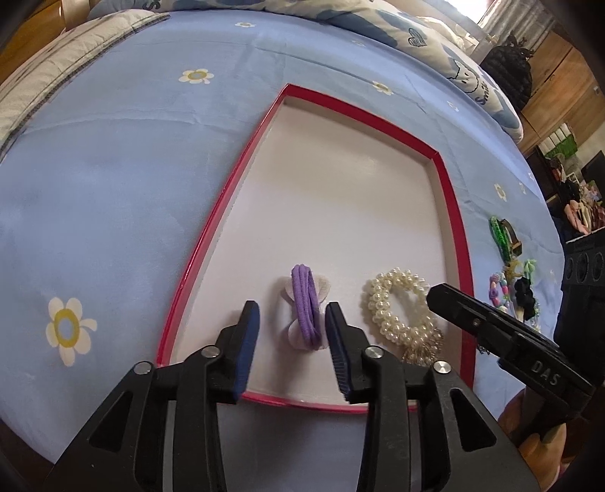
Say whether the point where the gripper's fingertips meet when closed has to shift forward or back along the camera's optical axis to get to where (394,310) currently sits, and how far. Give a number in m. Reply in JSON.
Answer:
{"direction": "forward", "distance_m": 0.021}

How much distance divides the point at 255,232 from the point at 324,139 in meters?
0.135

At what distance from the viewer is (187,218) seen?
148 mm

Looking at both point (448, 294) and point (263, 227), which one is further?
point (263, 227)

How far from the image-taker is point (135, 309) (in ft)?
0.371

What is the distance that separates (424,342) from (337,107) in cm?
25.6

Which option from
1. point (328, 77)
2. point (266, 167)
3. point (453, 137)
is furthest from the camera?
point (453, 137)

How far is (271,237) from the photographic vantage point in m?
0.159

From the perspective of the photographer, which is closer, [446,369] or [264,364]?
[446,369]

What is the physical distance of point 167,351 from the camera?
0.300 ft

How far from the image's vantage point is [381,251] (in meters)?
0.180

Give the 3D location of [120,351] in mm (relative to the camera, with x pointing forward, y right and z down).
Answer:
(99, -100, 60)

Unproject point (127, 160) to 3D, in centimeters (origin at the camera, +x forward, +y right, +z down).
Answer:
(15.2, -14.0, -7.6)

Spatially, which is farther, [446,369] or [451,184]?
[451,184]

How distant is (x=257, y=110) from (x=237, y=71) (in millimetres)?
103

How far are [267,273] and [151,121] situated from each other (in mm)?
190

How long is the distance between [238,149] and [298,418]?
206 mm

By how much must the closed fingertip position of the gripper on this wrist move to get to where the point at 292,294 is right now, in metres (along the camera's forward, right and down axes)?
(0.007, 0.001, -0.008)

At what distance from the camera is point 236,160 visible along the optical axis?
7.09 inches

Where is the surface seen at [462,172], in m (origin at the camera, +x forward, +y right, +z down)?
(0.294, 0.282, -0.127)

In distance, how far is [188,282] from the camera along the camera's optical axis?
0.114m

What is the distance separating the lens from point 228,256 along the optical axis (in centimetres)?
14.4

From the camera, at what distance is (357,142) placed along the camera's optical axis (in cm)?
23.6

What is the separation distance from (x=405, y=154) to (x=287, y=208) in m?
0.191

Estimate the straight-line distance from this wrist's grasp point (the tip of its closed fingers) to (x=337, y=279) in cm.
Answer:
4.4

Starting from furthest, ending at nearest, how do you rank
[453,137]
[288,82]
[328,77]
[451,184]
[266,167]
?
[453,137]
[328,77]
[288,82]
[451,184]
[266,167]

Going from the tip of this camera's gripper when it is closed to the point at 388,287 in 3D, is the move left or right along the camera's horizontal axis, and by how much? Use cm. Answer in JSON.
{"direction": "right", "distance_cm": 6.9}
